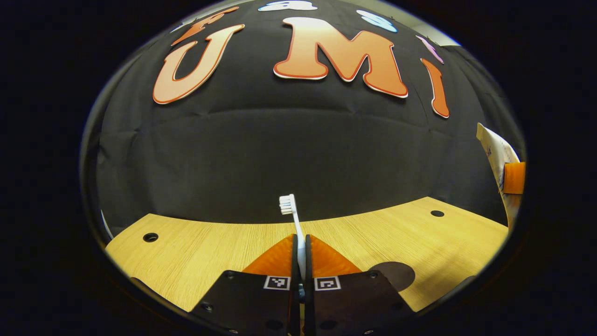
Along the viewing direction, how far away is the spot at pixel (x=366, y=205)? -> 15.6 in
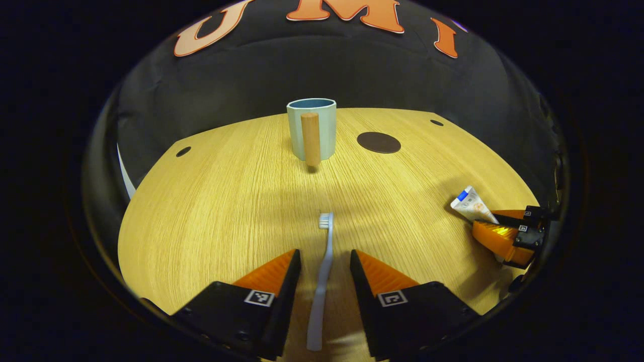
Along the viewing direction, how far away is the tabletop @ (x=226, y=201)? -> 8.3 in
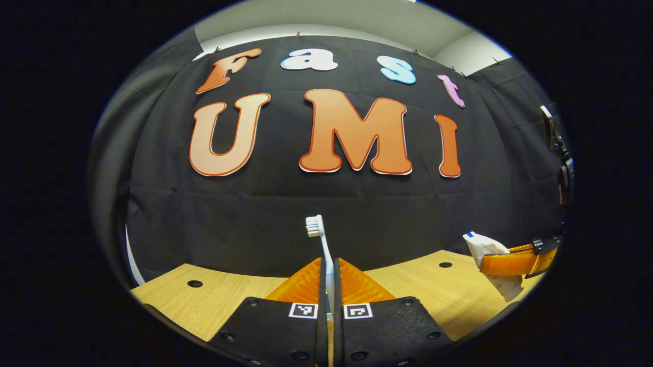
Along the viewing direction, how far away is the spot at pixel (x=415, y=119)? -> 20.8 in
